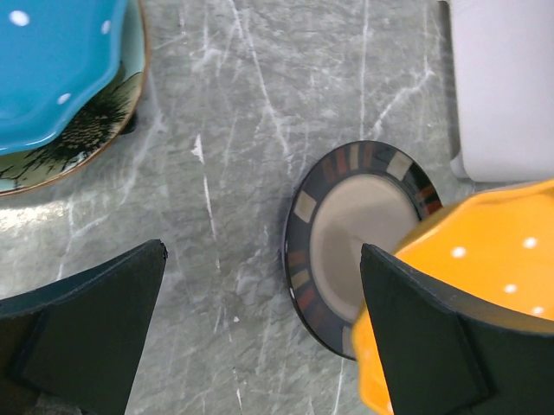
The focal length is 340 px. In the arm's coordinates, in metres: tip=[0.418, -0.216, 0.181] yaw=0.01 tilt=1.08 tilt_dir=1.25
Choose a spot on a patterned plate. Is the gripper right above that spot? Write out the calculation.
Patterned plate: pixel (77, 150)
Going straight down, the gripper lands at: (171, 247)
Gap right in the picture ≈ -0.074 m
Gap up in the picture ≈ 0.057 m
Picture right, in the arm's axes = (cos(yaw), sin(yaw)) = (cos(0.01), sin(0.01)) = (1.000, 0.010)
Picture up, in the arm's axes = (-sin(yaw), cos(yaw)) = (-0.010, 1.000)
Move = gap right × picture right + gap up × picture up = -0.074 × (1.000, 0.010) + 0.057 × (-0.010, 1.000) = (-0.075, 0.056) m
Goal = tip + move = (0.418, -0.216) + (-0.075, 0.056) = (0.343, -0.160) m
Distance to move = √((-0.075)² + 0.056²) = 0.094 m
Lined up (within 0.02 m)? 0.094 ≥ 0.02, so no
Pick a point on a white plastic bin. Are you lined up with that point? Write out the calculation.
White plastic bin: pixel (511, 86)
Going straight down, the gripper lands at: (171, 247)
Gap right in the picture ≈ 0.356 m
Gap up in the picture ≈ 0.190 m
Picture right, in the arm's axes = (cos(yaw), sin(yaw)) = (cos(0.01), sin(0.01)) = (1.000, 0.010)
Picture up, in the arm's axes = (-sin(yaw), cos(yaw)) = (-0.010, 1.000)
Move = gap right × picture right + gap up × picture up = 0.356 × (1.000, 0.010) + 0.190 × (-0.010, 1.000) = (0.354, 0.194) m
Goal = tip + move = (0.418, -0.216) + (0.354, 0.194) = (0.772, -0.022) m
Distance to move = √(0.354² + 0.194²) = 0.404 m
Lined up (within 0.02 m)? 0.404 ≥ 0.02, so no
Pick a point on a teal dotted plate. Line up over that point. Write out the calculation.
Teal dotted plate: pixel (52, 60)
Going straight down, the gripper lands at: (171, 247)
Gap right in the picture ≈ -0.089 m
Gap up in the picture ≈ 0.098 m
Picture right, in the arm's axes = (cos(yaw), sin(yaw)) = (cos(0.01), sin(0.01)) = (1.000, 0.010)
Picture up, in the arm's axes = (-sin(yaw), cos(yaw)) = (-0.010, 1.000)
Move = gap right × picture right + gap up × picture up = -0.089 × (1.000, 0.010) + 0.098 × (-0.010, 1.000) = (-0.090, 0.097) m
Goal = tip + move = (0.418, -0.216) + (-0.090, 0.097) = (0.328, -0.119) m
Distance to move = √((-0.090)² + 0.097²) = 0.132 m
Already lined up (within 0.02 m)? 0.132 ≥ 0.02, so no
